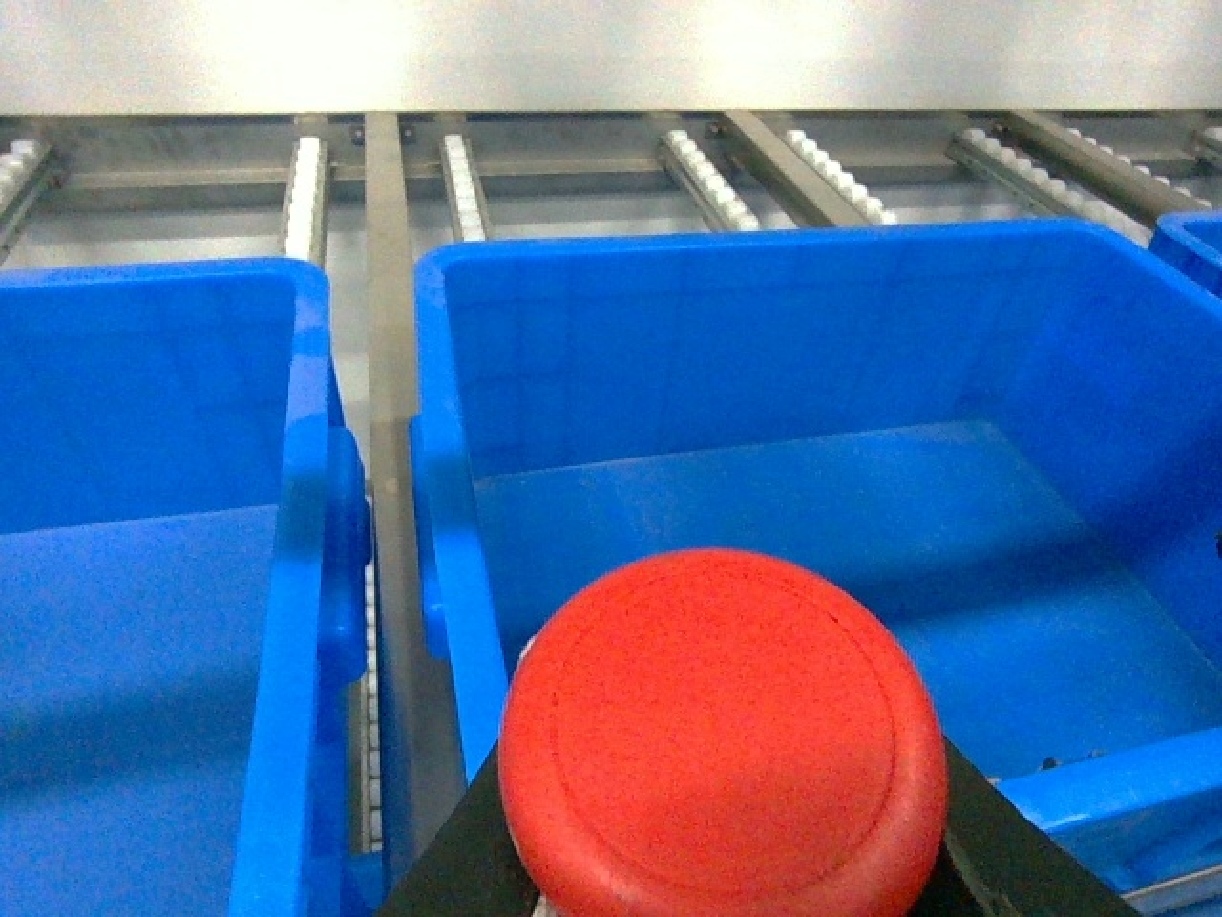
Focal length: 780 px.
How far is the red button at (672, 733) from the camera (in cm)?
6.8
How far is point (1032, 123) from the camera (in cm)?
105.1
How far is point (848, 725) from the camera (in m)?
0.066
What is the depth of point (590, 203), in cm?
100.8
